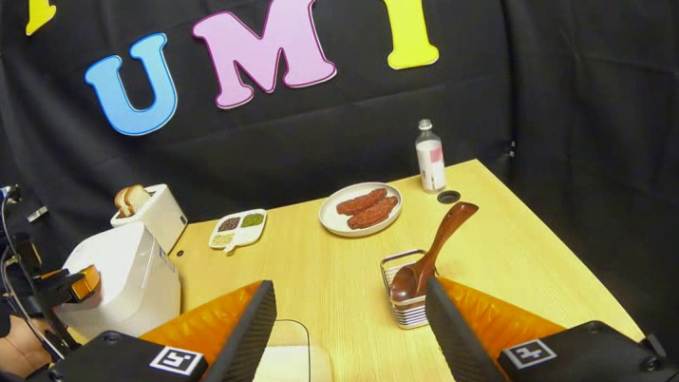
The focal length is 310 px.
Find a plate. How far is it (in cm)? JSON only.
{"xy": [333, 220], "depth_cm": 69.6}
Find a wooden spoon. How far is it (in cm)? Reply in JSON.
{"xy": [409, 279], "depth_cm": 38.2}
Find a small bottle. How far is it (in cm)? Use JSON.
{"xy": [431, 163], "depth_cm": 67.8}
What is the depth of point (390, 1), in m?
0.78
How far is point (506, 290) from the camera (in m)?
0.38
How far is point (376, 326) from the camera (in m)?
0.39
